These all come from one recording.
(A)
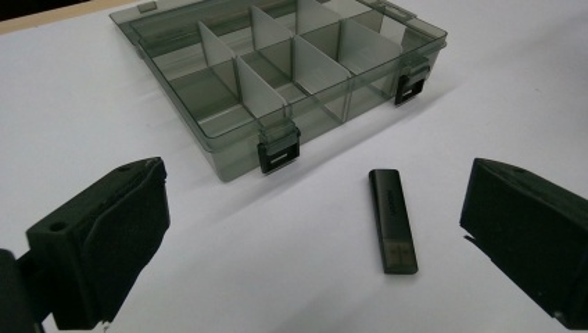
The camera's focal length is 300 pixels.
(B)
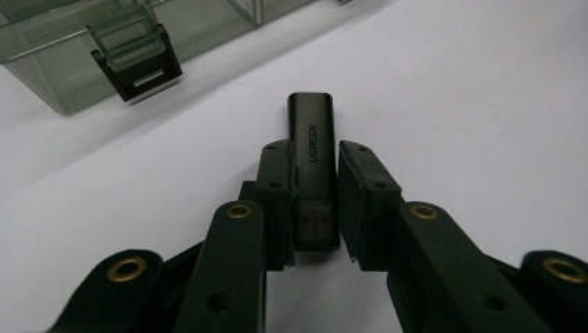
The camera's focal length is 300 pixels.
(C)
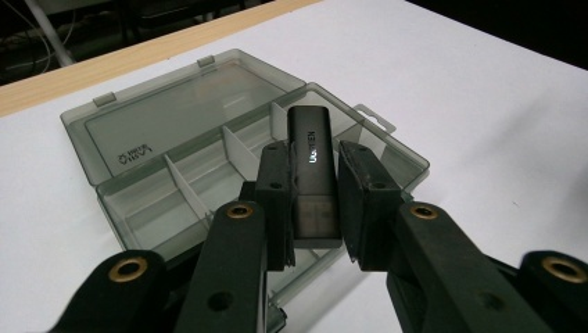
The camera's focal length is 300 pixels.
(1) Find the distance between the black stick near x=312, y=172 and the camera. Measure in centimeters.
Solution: 9.8
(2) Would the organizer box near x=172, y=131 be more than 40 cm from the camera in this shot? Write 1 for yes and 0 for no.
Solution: 0
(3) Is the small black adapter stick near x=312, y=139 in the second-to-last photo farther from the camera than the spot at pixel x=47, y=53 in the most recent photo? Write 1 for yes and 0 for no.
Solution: 0
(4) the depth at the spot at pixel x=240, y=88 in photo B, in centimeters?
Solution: 13.3
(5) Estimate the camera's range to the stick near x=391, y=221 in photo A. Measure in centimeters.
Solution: 16.1
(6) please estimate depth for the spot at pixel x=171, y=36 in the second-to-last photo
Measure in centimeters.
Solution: 12.1
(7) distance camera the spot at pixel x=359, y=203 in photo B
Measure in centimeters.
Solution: 7.7
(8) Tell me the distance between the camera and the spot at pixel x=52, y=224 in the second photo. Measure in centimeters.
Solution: 10.3
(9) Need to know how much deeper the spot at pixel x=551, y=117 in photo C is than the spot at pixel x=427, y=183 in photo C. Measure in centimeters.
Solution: 6.6
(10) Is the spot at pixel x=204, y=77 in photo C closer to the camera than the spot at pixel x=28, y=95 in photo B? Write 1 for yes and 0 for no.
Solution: 0
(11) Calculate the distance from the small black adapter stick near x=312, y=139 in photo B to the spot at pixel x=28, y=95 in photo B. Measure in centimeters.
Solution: 12.3
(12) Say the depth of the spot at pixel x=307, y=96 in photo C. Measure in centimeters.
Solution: 27.7
